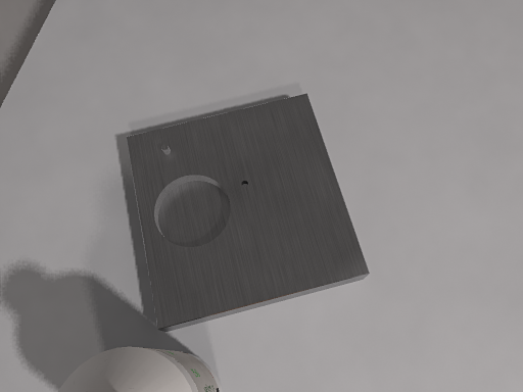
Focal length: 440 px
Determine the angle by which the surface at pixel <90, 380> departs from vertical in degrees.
about 35°
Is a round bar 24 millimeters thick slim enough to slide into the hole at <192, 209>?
yes
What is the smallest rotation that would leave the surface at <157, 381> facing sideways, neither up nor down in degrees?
about 36°
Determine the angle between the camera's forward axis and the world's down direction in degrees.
about 21°
